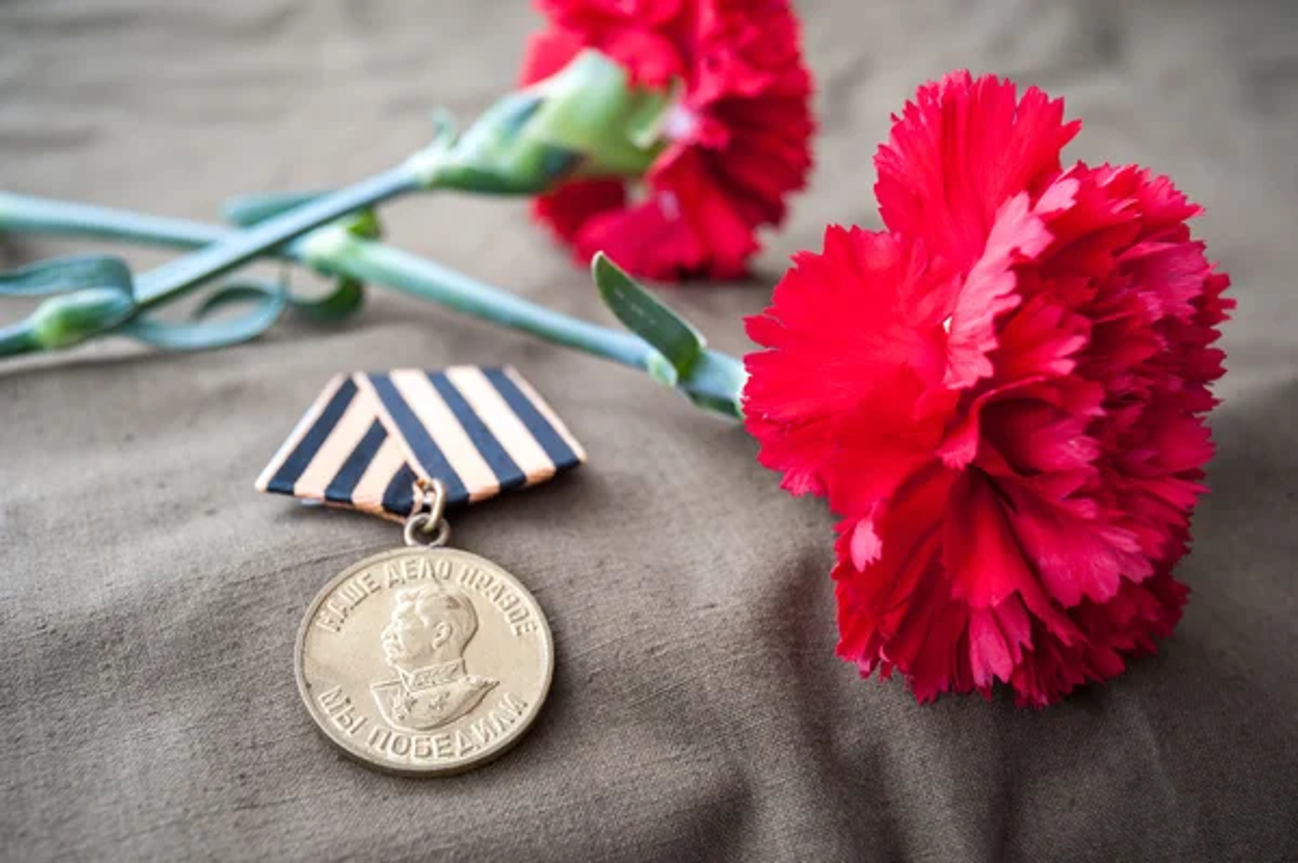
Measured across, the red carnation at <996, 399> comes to 7.2 cm.
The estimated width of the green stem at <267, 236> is 0.4 cm.
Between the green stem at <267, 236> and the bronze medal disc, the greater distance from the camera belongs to the green stem.
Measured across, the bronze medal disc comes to 3.2 cm.
